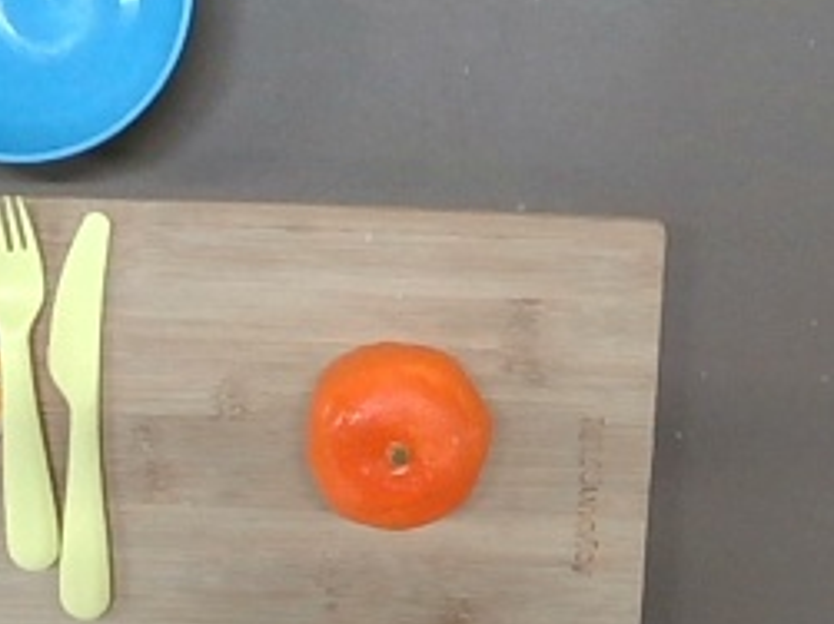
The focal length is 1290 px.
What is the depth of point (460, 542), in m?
0.553
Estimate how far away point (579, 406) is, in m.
0.544
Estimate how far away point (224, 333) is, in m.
0.541
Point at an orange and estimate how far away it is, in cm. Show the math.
Location: (403, 426)
Edges: (400, 343), (400, 529)
Size in pixels = 529 - 343 = 186 px
Real size ≈ 7.3 cm
Depth = focal length · real size / size in pixels = 1290 · 7.3 / 186 = 50.6 cm
